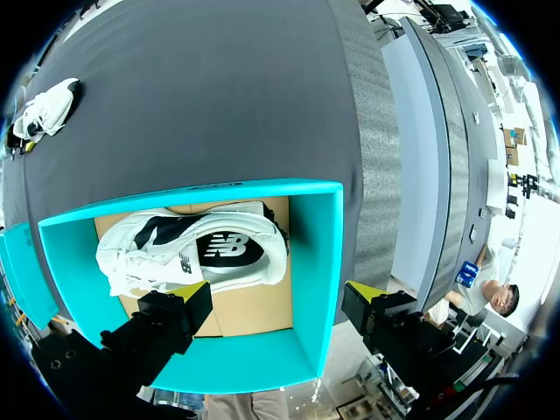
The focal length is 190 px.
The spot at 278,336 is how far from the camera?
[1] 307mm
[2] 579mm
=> [1] 307mm
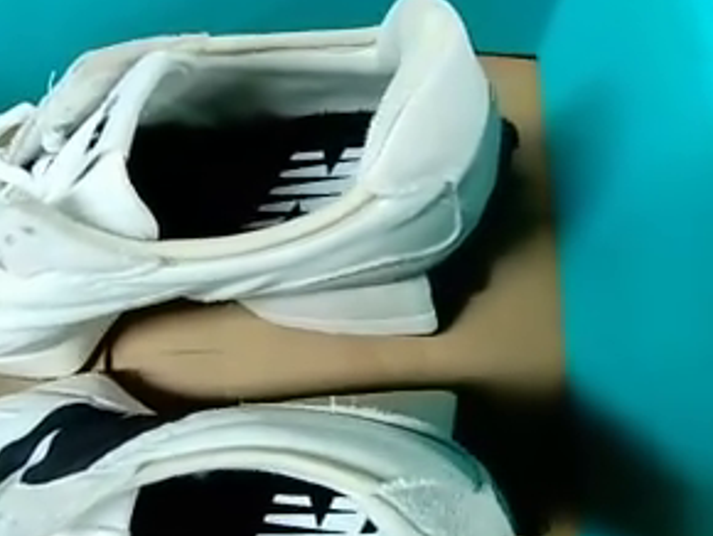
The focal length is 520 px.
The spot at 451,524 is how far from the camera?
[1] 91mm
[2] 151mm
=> [1] 91mm
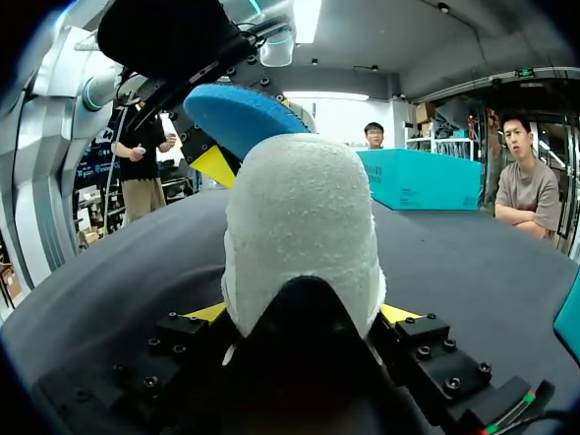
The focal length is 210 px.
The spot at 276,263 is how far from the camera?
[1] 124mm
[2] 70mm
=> [2] 70mm
